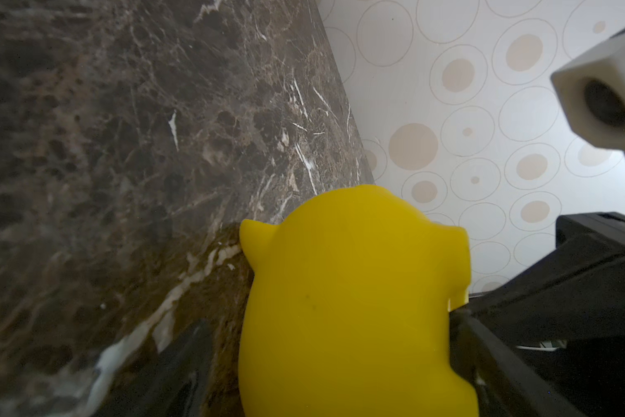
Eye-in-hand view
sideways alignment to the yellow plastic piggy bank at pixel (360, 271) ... right: 0.9 centimeters
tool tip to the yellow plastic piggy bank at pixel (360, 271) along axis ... 0.9 centimeters
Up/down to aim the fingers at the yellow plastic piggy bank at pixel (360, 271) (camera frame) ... up
